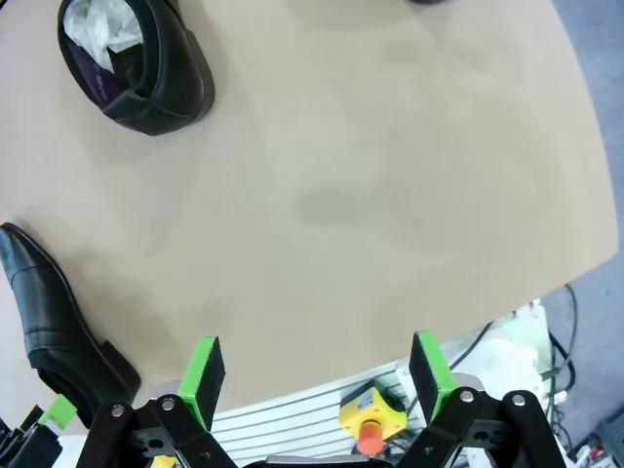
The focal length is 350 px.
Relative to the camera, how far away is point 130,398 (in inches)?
13.86

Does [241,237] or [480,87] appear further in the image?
[241,237]

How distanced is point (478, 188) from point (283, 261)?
0.18m

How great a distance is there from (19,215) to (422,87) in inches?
18.21

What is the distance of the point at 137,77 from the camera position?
0.23m

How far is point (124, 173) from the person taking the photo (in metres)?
0.30

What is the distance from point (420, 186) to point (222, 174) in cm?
16.5

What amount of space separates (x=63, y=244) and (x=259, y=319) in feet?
0.79

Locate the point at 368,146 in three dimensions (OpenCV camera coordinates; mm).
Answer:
(44, -74, 271)

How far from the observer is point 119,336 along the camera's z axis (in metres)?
0.37

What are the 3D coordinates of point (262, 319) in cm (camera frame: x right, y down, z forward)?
(-4.8, 7.6, 33.5)

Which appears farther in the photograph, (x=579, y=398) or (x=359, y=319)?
(x=579, y=398)

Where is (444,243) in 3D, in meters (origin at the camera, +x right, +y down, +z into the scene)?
(0.113, 0.002, 0.291)

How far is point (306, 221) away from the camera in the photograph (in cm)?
29.7

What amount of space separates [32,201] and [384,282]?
1.306 ft

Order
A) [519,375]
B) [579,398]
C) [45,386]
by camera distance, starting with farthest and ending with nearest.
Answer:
[579,398]
[45,386]
[519,375]

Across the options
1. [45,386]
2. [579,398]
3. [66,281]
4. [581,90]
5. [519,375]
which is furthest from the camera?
[579,398]

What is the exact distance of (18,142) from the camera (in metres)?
0.30

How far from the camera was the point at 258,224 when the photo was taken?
0.30 metres

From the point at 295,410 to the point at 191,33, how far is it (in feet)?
1.83

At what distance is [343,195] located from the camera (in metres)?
0.29

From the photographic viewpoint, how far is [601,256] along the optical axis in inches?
10.92
